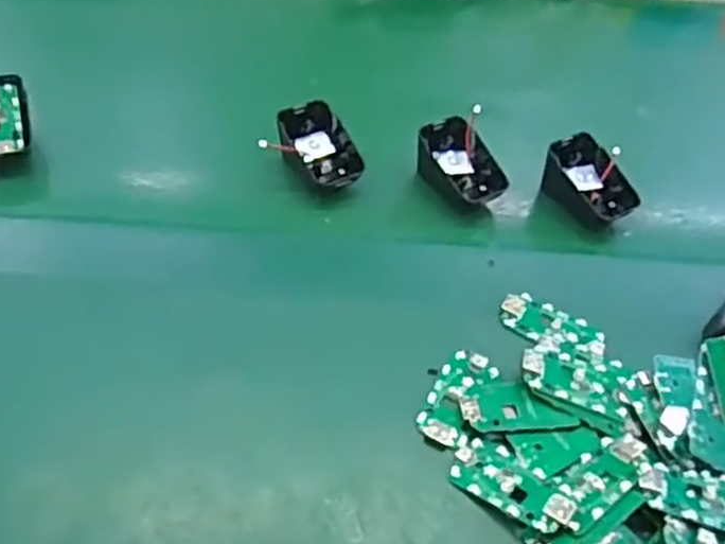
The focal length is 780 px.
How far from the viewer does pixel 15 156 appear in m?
0.544

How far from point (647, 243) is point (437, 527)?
0.280 metres

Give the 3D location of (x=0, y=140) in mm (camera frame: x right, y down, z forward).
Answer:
(-252, -91, 535)

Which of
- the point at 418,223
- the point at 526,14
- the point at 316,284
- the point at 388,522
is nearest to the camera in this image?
the point at 388,522

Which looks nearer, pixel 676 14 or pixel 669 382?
pixel 669 382

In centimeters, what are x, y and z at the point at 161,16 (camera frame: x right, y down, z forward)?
(-20.2, -25.7, 77.4)

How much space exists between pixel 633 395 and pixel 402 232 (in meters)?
0.187

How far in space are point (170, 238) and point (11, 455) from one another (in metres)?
0.169

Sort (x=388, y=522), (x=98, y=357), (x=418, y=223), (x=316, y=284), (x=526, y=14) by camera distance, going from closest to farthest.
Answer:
(x=388, y=522), (x=98, y=357), (x=316, y=284), (x=418, y=223), (x=526, y=14)

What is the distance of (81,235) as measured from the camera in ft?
1.664

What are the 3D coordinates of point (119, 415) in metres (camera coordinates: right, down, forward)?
(-0.132, 0.077, 0.420)

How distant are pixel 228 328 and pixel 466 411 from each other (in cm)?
14.8

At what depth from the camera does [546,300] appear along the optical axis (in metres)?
0.497

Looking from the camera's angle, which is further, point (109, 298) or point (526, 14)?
point (526, 14)

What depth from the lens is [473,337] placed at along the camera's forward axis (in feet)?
1.546

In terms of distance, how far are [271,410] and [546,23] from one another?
1.930 feet

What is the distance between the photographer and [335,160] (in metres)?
0.564

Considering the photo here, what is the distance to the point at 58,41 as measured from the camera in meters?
0.741

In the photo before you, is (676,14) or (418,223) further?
(676,14)

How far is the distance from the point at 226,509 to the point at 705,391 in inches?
10.77

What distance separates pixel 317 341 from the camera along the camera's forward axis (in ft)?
1.521

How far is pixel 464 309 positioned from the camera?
0.487 m

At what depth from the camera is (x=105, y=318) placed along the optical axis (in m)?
0.463
